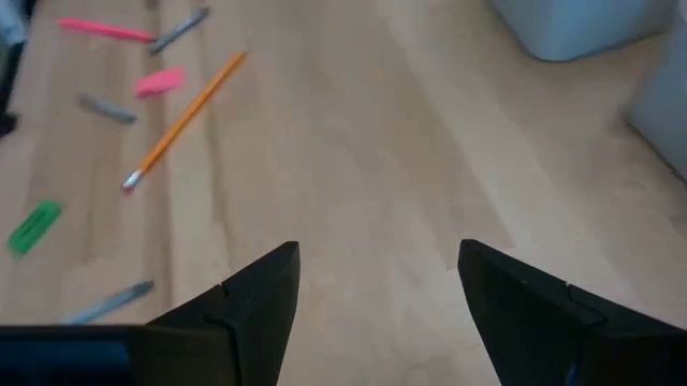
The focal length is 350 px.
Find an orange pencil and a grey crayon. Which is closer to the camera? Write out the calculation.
Orange pencil: pixel (167, 138), depth ~ 31.5 cm
Grey crayon: pixel (194, 19), depth ~ 39.9 cm
Depths: 31.5 < 39.9
Closer to the camera: orange pencil
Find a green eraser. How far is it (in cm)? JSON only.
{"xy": [27, 235], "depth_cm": 28.7}
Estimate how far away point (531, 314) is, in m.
0.071
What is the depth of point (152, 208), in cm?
28.7
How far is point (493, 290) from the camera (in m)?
0.085
